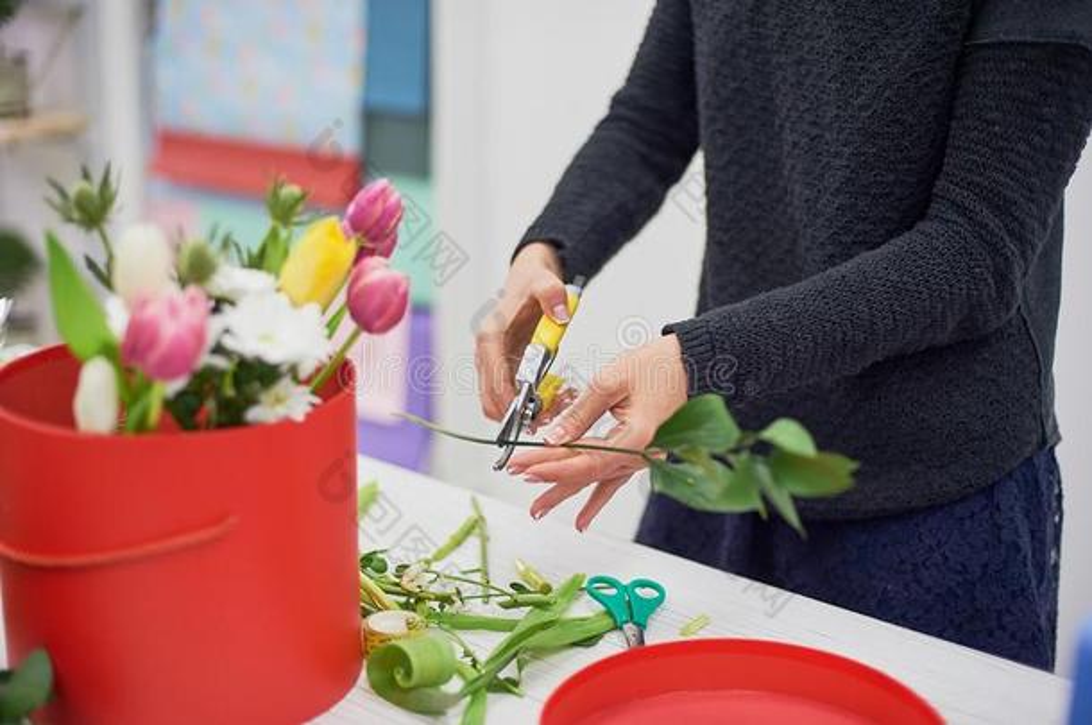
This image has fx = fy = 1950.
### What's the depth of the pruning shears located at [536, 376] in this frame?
~5.6 feet

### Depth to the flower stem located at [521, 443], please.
~5.4 feet

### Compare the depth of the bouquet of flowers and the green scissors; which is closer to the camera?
the bouquet of flowers

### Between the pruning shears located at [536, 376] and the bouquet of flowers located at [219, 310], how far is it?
~1.2 feet

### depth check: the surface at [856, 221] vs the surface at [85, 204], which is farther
the surface at [856, 221]

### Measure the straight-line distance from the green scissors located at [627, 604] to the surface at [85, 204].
~1.9 feet

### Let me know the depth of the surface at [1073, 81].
~5.5 feet

